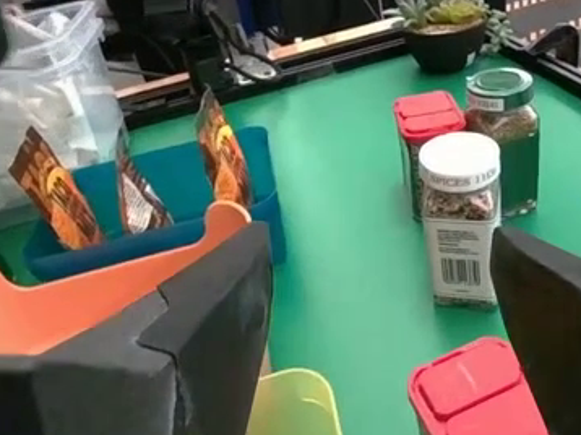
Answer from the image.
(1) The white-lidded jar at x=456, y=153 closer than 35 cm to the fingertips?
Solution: yes
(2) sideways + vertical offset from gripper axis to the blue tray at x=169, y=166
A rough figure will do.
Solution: Aligning the claw with the blue tray at x=169, y=166 in the gripper's frame takes 16 cm to the left and 12 cm down.
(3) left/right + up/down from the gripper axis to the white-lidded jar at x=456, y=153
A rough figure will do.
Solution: Shift 6 cm to the right and 5 cm down.
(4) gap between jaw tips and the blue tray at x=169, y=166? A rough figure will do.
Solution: Looks like 40 cm.
